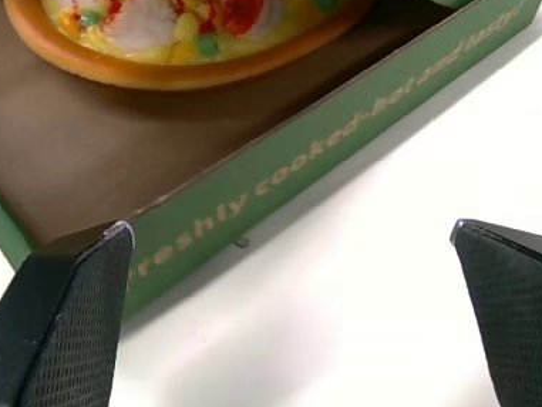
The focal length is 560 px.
the spot at (59, 191) camera depth:
0.190m
the spot at (245, 10) z distance from camera:
0.209m
true distance the spot at (73, 32) to the spot at (191, 23):
0.046m
nearest pick (the spot at (191, 23), the spot at (386, 60)):
The spot at (386, 60)
camera proximity the spot at (123, 263) vs the spot at (389, 205):
The spot at (123, 263)
the spot at (73, 32) camera distance:
0.210m
